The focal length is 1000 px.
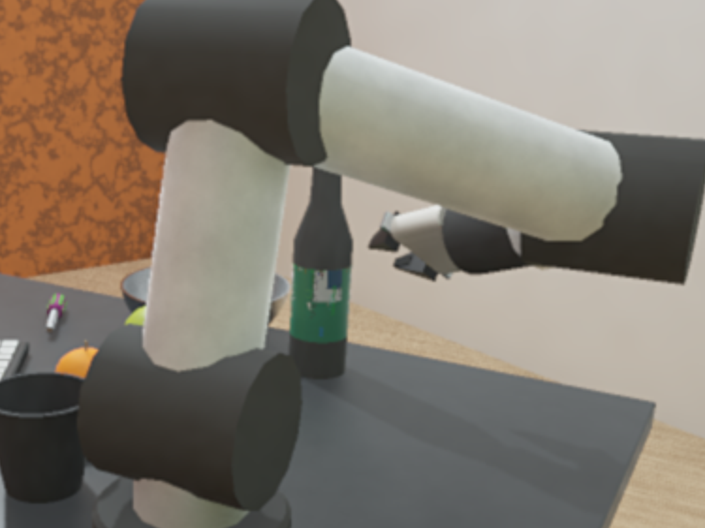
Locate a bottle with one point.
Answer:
(322,282)

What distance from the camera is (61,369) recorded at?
2.898 ft

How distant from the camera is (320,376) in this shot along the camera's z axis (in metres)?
1.015

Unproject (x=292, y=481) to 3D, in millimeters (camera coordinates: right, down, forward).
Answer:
(-48, 176, 796)

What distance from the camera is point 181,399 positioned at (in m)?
0.610

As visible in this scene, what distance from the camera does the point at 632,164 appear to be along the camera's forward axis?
75.3cm

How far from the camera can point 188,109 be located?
2.039 ft

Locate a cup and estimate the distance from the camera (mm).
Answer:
[36, 442], 705 mm

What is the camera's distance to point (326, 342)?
1006 mm

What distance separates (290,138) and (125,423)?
207 millimetres

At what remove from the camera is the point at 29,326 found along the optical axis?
3.671 feet

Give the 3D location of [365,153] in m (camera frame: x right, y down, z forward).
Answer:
(0.008, -0.072, 0.670)

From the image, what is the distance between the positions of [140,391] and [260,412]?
7.8 centimetres

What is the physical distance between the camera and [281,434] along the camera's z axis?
66.2 centimetres
